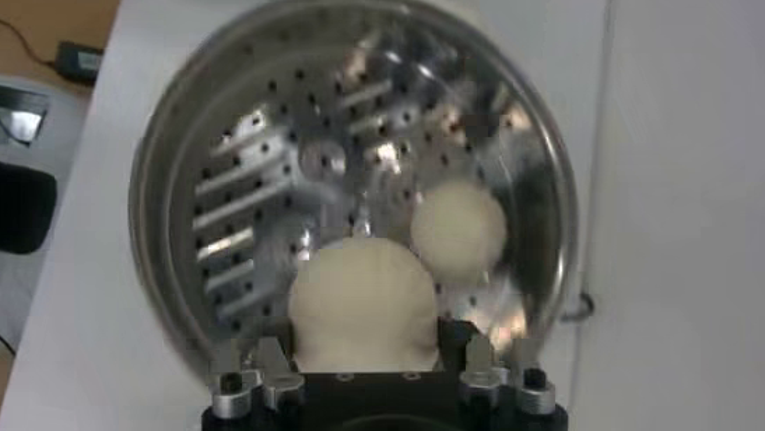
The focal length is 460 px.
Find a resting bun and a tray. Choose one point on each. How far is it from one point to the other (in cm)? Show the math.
Resting bun: pixel (459, 232), depth ≈ 32.9 cm
Tray: pixel (273, 181), depth ≈ 36.2 cm
Gap in the image plane ≈ 14.3 cm
Depth gap = 36.2 - 32.9 = 3.3 cm
Total distance = √(gap in the image plane² + depth gap²) = √(14.3² + 3.3²) = 14.7 cm
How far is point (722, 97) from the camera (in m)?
0.603
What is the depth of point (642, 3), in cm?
60.6
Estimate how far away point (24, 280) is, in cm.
90.7
